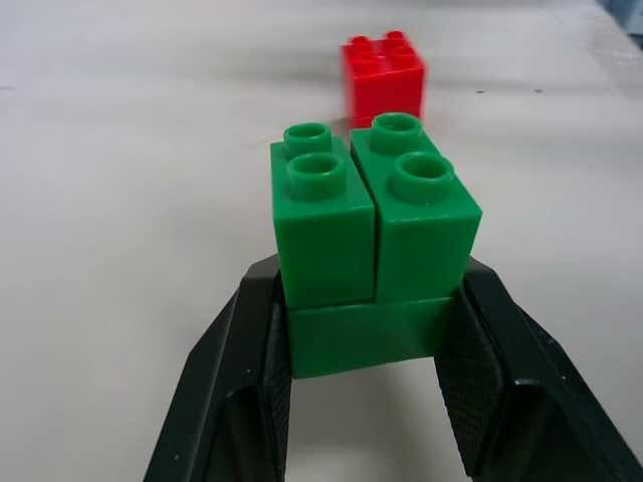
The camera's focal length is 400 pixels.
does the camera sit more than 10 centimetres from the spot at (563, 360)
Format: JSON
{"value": false}
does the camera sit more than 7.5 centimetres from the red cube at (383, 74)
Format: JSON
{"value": true}
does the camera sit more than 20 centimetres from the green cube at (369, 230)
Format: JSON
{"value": false}
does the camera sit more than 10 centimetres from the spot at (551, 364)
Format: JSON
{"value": false}
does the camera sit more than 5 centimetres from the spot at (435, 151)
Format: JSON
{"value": true}
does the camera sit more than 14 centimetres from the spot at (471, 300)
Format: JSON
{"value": false}
